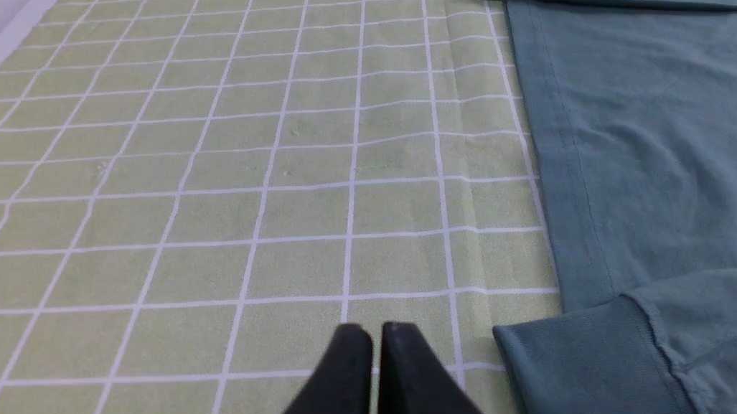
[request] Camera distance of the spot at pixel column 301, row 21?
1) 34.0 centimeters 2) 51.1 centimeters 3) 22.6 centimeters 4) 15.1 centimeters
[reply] 2)
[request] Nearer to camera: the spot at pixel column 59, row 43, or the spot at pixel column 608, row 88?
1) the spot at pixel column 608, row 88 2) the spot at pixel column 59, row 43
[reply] 1)
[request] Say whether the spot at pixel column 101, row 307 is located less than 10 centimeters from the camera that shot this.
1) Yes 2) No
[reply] 2)
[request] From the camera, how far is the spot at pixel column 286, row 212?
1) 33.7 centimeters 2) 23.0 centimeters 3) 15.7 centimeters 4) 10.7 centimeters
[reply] 1)
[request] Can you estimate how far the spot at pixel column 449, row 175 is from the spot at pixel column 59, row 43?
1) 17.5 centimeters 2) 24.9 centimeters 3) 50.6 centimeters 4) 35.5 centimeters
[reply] 4)
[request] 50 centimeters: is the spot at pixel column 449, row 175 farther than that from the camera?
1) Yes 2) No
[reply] 2)
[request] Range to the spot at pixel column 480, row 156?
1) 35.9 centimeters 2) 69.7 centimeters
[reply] 1)
